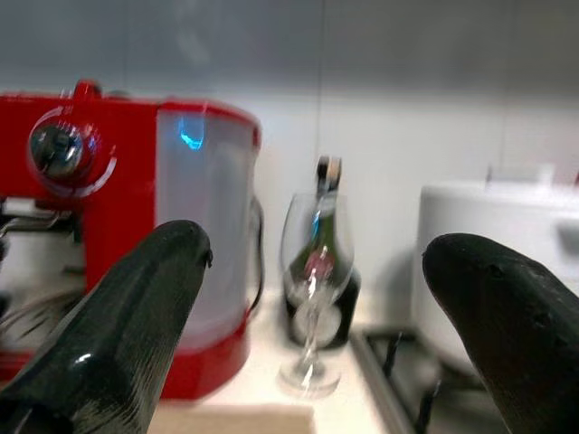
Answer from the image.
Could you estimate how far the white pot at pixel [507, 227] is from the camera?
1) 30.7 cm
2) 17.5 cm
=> 1)
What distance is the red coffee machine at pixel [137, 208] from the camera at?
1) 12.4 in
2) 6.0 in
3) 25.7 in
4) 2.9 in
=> 1)
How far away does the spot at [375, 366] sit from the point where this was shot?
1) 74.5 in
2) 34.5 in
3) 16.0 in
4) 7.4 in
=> 3)
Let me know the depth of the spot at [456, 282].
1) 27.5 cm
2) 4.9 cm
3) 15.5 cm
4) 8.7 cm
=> 4)
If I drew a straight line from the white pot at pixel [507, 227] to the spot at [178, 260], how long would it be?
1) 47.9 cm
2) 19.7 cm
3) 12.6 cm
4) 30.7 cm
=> 4)
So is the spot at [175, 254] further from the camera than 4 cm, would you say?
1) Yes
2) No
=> 1)
